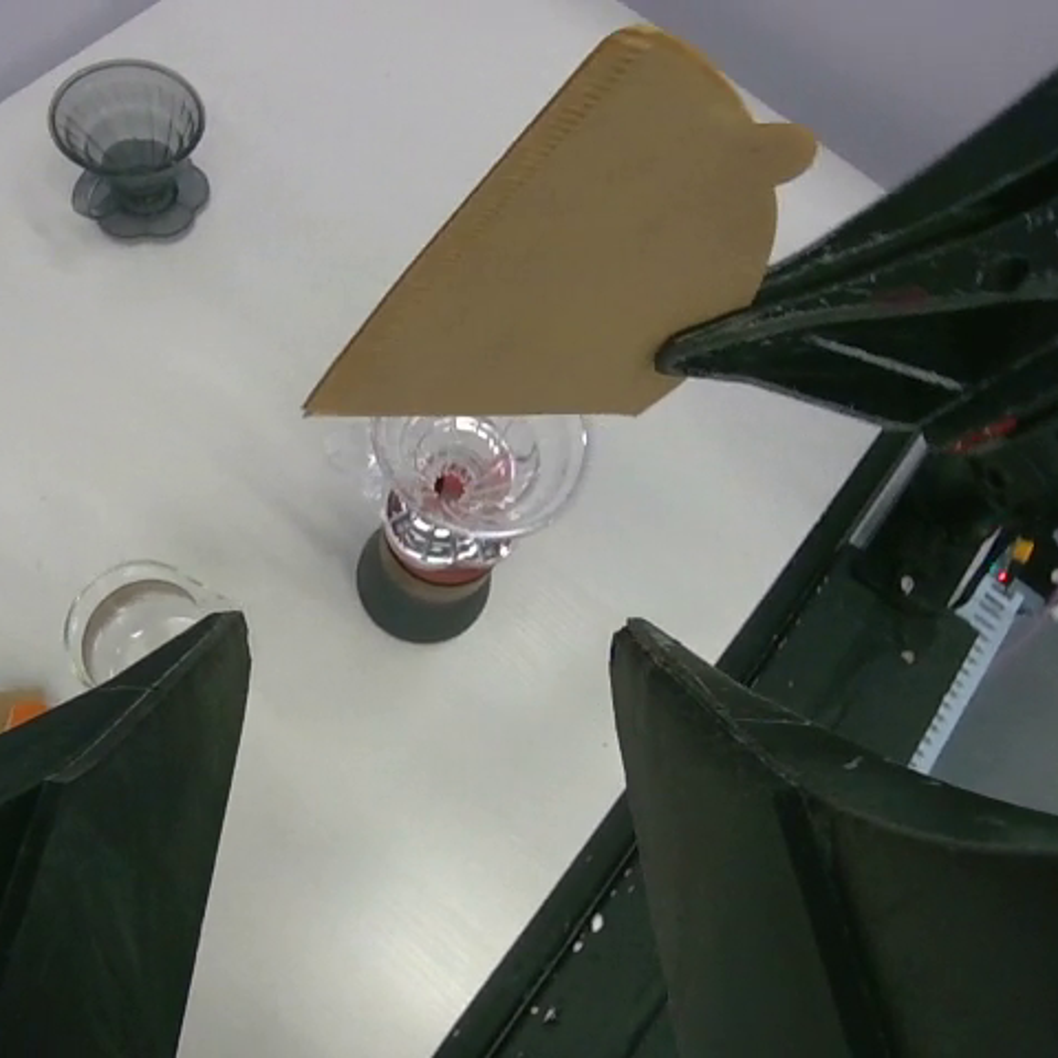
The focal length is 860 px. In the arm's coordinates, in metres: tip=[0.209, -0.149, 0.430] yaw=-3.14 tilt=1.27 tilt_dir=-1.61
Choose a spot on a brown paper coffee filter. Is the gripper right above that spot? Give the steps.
Brown paper coffee filter: at (620, 225)
Where the gripper would land: (355, 822)
Gap right in the picture ≈ 0.038 m
Gap up in the picture ≈ 0.083 m
Picture right, in the arm's axes = (cos(yaw), sin(yaw)) = (cos(-3.14), sin(-3.14)) = (-1.000, -0.002)
Picture up, in the arm's axes = (-sin(yaw), cos(yaw)) = (0.002, -1.000)
Move = gap right × picture right + gap up × picture up = 0.038 × (-1.000, -0.002) + 0.083 × (0.002, -1.000) = (-0.038, -0.083) m
New position = tip + move = (0.209, -0.149) + (-0.038, -0.083) = (0.171, -0.232) m
Distance to move = √((-0.038)² + (-0.083)²) = 0.091 m
Lined up (within 0.02 m)? 0.091 ≥ 0.02, so no
